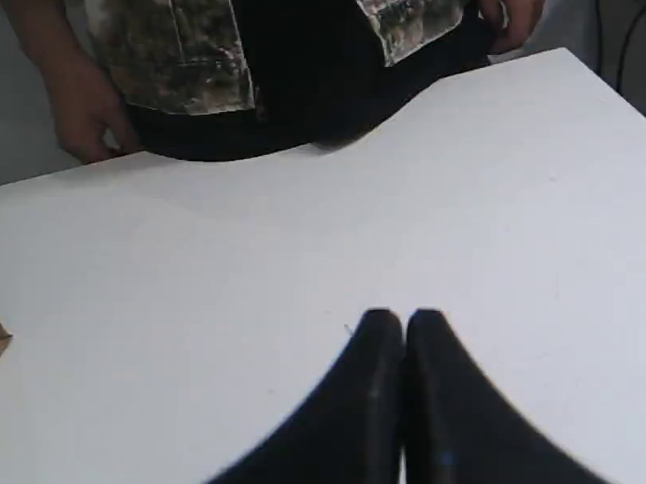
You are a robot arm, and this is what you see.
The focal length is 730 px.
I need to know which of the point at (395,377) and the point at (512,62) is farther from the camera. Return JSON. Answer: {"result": "point at (512,62)"}
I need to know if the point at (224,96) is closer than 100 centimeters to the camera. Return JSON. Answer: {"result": true}
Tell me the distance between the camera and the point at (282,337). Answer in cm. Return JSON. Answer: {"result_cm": 43.7}
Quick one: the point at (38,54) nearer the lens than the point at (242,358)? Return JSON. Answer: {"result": false}
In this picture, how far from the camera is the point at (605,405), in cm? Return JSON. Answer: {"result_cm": 33.7}
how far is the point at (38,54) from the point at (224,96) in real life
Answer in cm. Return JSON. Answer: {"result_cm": 18.1}
